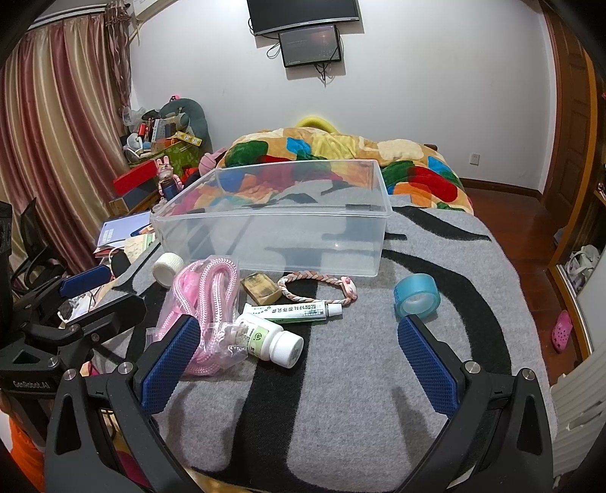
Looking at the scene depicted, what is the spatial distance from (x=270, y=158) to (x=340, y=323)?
69.3cm

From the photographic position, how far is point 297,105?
1.470m

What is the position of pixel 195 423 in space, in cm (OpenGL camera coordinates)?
(-7.3, -12.2, -12.2)

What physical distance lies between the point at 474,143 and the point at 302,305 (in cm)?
198.6

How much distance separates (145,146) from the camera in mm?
1483

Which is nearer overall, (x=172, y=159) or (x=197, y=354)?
(x=197, y=354)

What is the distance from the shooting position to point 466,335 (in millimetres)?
145

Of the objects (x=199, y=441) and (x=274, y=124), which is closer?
(x=199, y=441)

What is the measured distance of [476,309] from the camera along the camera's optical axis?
16.0 centimetres

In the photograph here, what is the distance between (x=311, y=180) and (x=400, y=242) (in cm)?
15.6

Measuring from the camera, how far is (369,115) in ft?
4.647

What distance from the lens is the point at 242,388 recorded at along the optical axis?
0.145m

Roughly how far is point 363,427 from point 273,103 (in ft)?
6.026

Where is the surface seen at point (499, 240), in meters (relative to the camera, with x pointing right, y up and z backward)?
(1.241, 0.067, -1.044)

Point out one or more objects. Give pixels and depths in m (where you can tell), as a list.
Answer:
- bagged pink rope (204, 295)
- blue tape roll (416, 295): 0.160 m
- brown block (261, 289): 0.213 m
- empty clear plastic bin (272, 242)
- braided bracelet (318, 286)
- white pill bottle (270, 339): 0.150 m

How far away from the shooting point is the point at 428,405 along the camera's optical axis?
4.40 inches

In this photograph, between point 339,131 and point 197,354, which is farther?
point 339,131

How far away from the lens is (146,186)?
1098 millimetres
